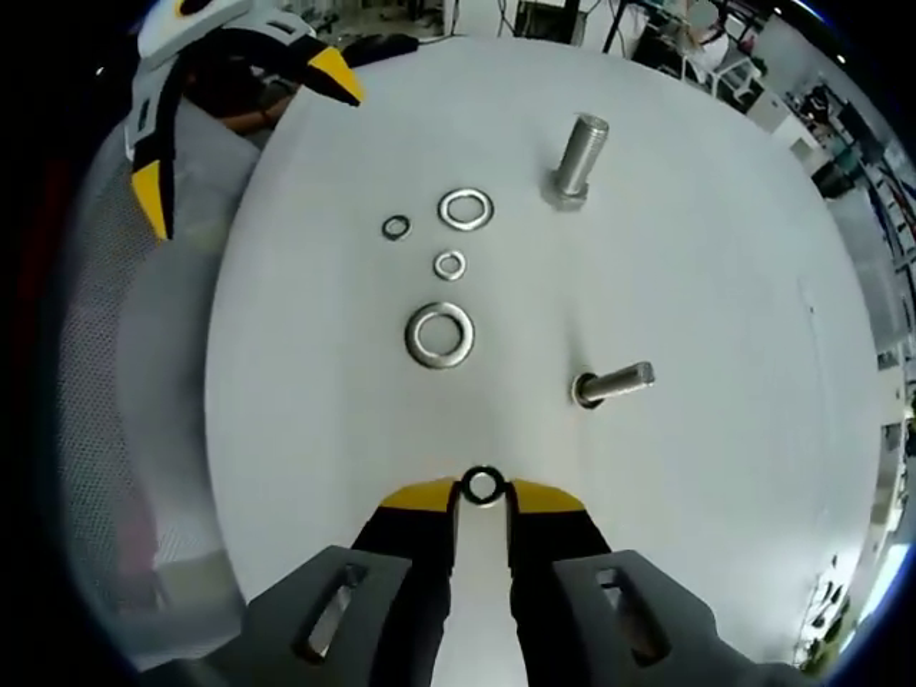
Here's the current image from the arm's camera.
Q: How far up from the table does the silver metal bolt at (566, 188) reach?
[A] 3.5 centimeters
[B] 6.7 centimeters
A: [B]
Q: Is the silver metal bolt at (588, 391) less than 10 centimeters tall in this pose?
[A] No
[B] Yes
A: [B]
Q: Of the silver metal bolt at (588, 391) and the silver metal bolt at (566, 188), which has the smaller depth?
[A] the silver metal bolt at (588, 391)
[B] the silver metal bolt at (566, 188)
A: [A]
